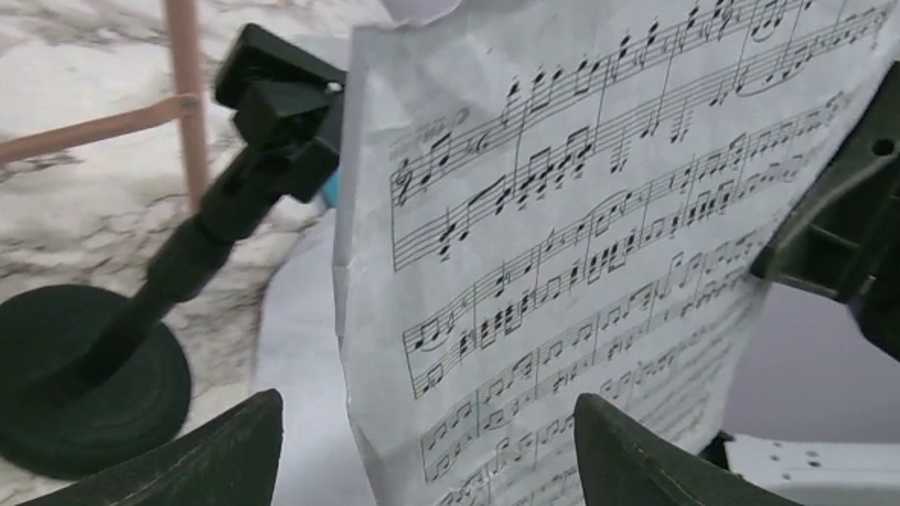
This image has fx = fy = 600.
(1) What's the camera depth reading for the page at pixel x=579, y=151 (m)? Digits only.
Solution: 0.135
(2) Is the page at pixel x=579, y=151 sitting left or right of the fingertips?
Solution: right
